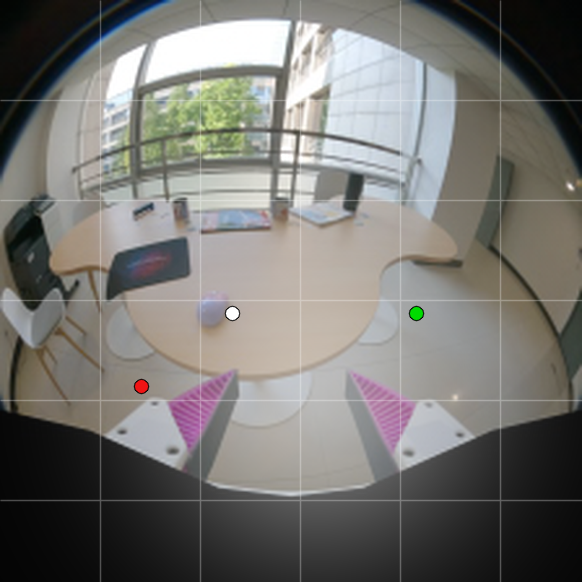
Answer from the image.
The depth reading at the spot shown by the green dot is 5.4 feet.
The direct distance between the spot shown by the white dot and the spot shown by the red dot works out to 3.3 feet.
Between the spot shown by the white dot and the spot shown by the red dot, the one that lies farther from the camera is the spot shown by the red dot.
